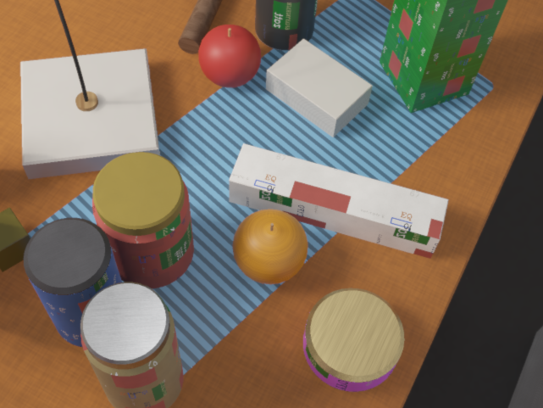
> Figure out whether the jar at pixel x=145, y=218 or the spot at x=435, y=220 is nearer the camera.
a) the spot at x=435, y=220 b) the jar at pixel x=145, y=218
b
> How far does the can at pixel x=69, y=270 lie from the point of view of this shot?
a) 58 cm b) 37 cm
a
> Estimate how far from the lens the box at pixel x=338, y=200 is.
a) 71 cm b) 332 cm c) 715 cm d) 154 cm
a
